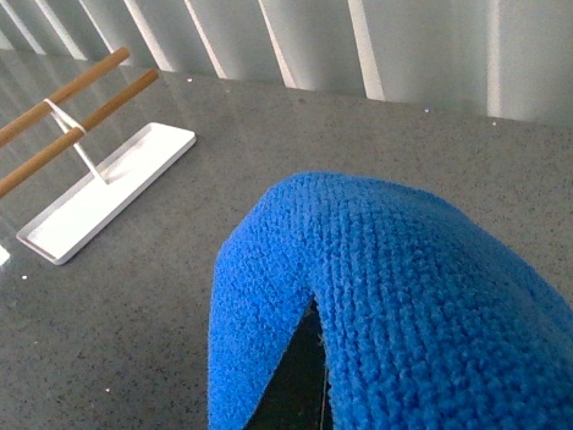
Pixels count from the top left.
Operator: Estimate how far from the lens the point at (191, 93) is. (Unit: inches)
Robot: 31.6in, roughly.
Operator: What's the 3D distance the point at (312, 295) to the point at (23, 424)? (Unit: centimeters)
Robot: Around 45.3cm.
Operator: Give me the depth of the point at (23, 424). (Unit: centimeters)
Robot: I'd estimate 43.3cm.
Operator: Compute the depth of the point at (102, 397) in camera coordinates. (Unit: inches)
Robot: Somewhere near 16.8in.
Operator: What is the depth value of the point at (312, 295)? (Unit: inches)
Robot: The camera is 3.4in from the point at (312, 295).
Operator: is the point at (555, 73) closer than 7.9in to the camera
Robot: No
